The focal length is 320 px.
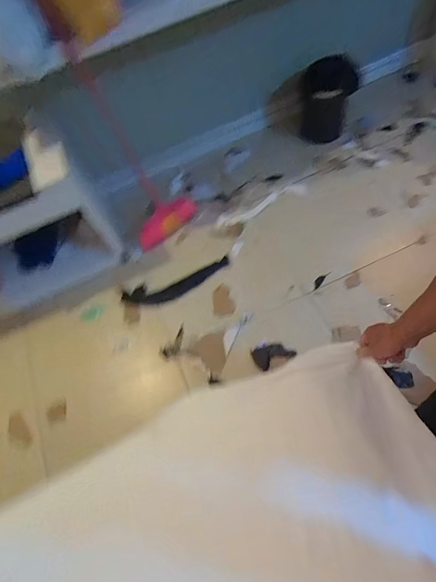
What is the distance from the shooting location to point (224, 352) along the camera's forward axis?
4.095ft

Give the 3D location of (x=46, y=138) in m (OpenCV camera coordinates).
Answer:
(-0.721, -0.634, 1.475)

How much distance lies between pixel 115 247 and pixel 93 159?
1.323ft

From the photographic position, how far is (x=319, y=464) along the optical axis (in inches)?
22.64

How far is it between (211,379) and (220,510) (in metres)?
0.67

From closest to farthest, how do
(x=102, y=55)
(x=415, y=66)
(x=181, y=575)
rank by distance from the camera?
1. (x=181, y=575)
2. (x=102, y=55)
3. (x=415, y=66)

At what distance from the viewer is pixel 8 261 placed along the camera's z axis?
146.5 cm

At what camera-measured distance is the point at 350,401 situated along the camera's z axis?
62.8 centimetres

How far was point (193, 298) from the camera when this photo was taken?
1.44m

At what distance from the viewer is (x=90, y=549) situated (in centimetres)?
51.9

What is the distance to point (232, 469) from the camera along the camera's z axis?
60.2 centimetres

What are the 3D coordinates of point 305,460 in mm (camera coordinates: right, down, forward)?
(170, 330, 586)

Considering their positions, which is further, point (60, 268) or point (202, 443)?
point (60, 268)

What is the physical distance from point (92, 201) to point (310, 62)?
1.36 m

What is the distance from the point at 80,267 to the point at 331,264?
3.866 feet

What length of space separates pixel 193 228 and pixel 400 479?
132.0 centimetres

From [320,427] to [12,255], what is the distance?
4.717ft

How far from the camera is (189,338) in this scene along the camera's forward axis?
1319 mm

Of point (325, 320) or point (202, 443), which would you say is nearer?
point (202, 443)

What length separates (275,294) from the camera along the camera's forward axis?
139.0 cm

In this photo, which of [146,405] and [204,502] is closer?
[204,502]

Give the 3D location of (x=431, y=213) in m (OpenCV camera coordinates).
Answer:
(1.007, -0.358, 1.527)

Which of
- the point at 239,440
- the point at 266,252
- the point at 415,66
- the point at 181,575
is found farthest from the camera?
the point at 415,66
